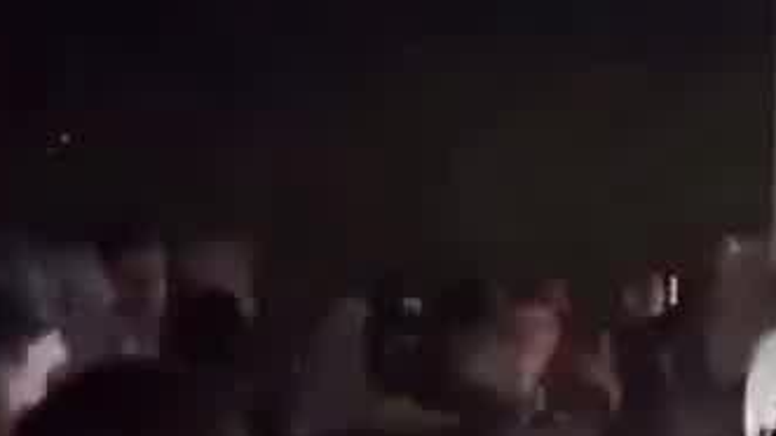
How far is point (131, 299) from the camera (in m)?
7.922
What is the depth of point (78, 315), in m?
7.176
